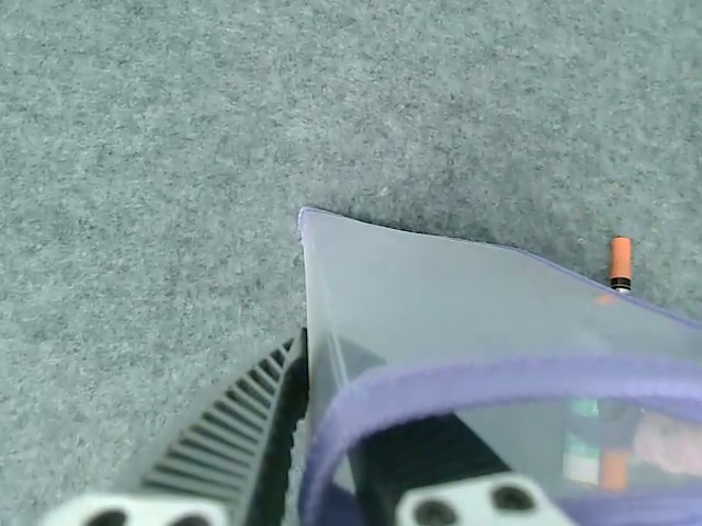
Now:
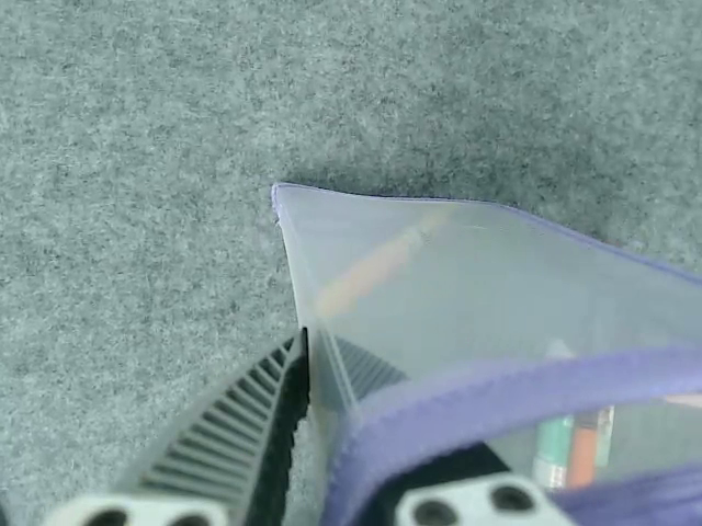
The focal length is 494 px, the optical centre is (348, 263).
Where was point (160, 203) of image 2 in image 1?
[195, 183]
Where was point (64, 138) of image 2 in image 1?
[112, 122]
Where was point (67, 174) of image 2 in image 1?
[111, 153]
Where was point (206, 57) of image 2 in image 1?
[249, 61]
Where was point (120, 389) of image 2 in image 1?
[136, 361]
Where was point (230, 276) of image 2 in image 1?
[257, 255]
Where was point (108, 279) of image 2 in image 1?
[137, 251]
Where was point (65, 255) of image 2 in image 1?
[98, 227]
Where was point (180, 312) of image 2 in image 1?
[205, 287]
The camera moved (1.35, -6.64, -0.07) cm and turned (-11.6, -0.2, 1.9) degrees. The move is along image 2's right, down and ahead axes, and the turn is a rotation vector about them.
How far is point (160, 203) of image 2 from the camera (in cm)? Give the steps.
Same point in image 1: (195, 183)
Lens distortion: small
Corrected for the turn = (195, 183) rotated by (11.6, 0.2, -1.9) degrees = (184, 81)
Disparity in y = 81 - 203 = -122 px
Pixels from centre = 81 - 263 = -182 px
Depth = (focal length * move down - pixels from centre * move ahead) / disparity = (494 * (-6.64) - (-182) * (-0.07)) / (-122) = (-3280.16 - 12.74) / (-122) = -3292.9 / (-122) = 27.0 cm
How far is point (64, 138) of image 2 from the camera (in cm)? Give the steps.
Same point in image 1: (112, 122)
Lens distortion: small
Corrected for the turn = (112, 122) rotated by (11.6, 0.2, -1.9) degrees = (88, 15)
Disparity in y = 15 - 138 = -123 px
Pixels from centre = 15 - 263 = -248 px
Depth = (focal length * move down - pixels from centre * move ahead) / disparity = (494 * (-6.64) - (-248) * (-0.07)) / (-123) = (-3280.16 - 17.36) / (-123) = -3297.52 / (-123) = 26.8 cm
